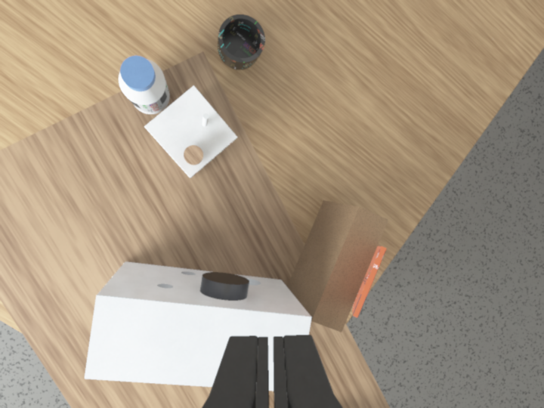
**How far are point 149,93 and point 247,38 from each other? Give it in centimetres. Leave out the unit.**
15.8

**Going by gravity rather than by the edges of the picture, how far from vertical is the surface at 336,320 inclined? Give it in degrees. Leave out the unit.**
90

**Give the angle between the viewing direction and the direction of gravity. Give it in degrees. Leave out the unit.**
11

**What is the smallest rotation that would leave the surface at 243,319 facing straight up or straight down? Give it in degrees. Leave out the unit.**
0

